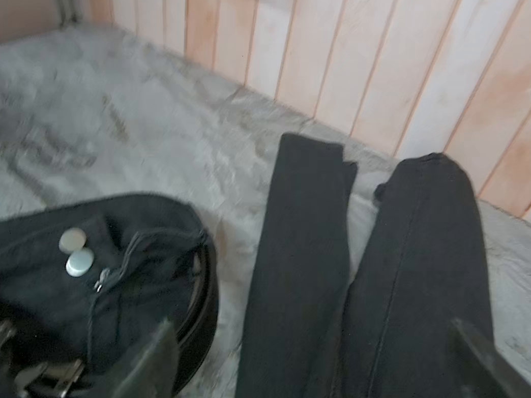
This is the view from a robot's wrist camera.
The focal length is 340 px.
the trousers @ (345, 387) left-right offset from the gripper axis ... right 0.9 inches
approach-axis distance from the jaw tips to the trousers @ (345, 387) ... 4.0 inches
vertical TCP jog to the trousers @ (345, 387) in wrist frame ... down 7.6 inches
